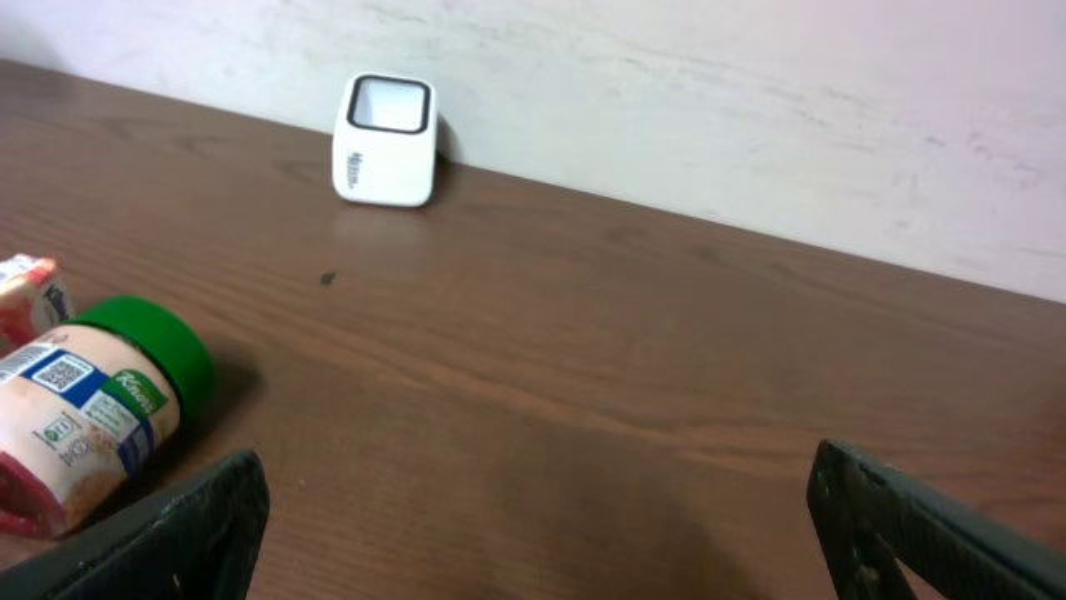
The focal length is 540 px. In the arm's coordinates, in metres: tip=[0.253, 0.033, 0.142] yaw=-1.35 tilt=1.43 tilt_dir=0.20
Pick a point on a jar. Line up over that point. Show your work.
Jar: pixel (109, 380)
Spot straight below the gripper: below the picture
Error right in the picture ≈ -0.156 m
Error up in the picture ≈ 0.099 m
Picture right, in the arm's axes = (cos(yaw), sin(yaw)) = (cos(-1.35), sin(-1.35)) = (0.219, -0.976)
Picture up, in the arm's axes = (-sin(yaw), cos(yaw)) = (0.976, 0.219)
Move = error right × picture right + error up × picture up = -0.156 × (0.219, -0.976) + 0.099 × (0.976, 0.219) = (0.062, 0.174) m
New position = tip + move = (0.253, 0.033) + (0.062, 0.174) = (0.315, 0.207) m
Distance to move = √(0.062² + 0.174²) = 0.185 m
Lined up before moving (within 0.02 m)? 0.185 ≥ 0.02, so no
